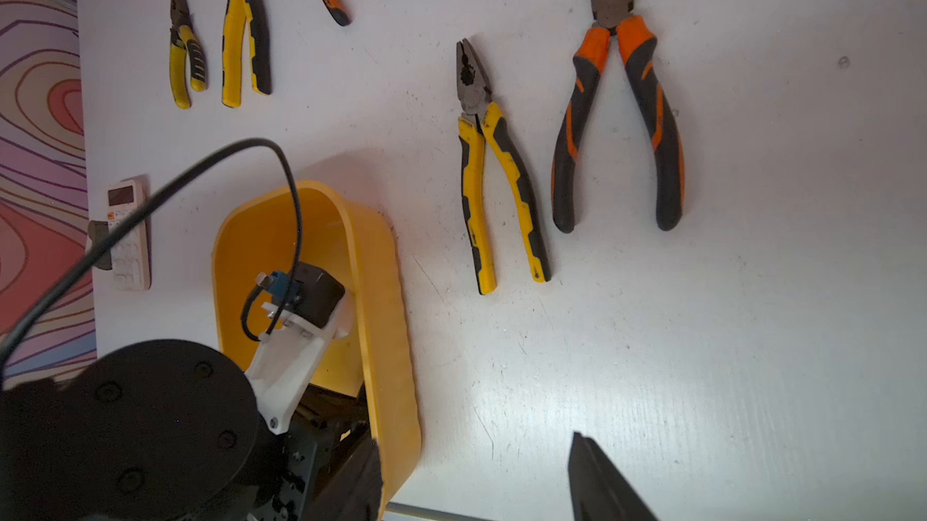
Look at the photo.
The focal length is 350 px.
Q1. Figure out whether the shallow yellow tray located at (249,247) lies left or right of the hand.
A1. left

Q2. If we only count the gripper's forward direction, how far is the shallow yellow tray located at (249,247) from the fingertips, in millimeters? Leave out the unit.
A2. 237

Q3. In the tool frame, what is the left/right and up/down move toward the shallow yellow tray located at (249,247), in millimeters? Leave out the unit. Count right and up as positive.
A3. [-225, -51]

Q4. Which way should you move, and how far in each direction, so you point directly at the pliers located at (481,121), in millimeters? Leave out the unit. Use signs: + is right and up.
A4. [-4, +58]

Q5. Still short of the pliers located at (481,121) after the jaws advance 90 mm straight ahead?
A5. Yes.

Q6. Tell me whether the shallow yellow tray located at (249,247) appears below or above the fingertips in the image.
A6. Above.

